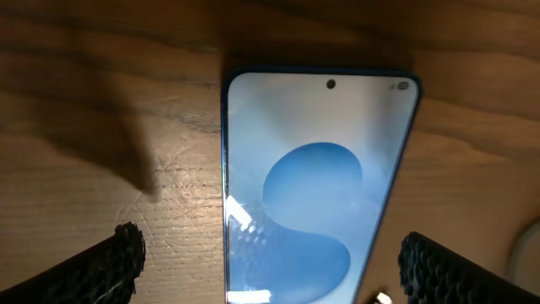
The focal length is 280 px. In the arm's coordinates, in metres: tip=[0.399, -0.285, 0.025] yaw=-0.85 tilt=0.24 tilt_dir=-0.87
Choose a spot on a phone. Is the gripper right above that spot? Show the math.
Phone: pixel (317, 122)
Spot straight below the gripper: (256, 209)
Error right in the picture: about 0.022 m
Error up in the picture: about 0.038 m
Picture right, in the arm's axes = (cos(yaw), sin(yaw)) = (cos(-0.85), sin(-0.85)) = (0.660, -0.751)
Picture up, in the arm's axes = (-sin(yaw), cos(yaw)) = (0.751, 0.660)
Move = error right * picture right + error up * picture up = 0.022 * (0.660, -0.751) + 0.038 * (0.751, 0.660) = (0.043, 0.009) m
New position = tip + move = (0.399, -0.285) + (0.043, 0.009) = (0.442, -0.276) m
Length of the move = sqrt(0.043^2 + 0.009^2) = 0.044 m
Lined up (within 0.02 m)? 0.044 >= 0.02, so no
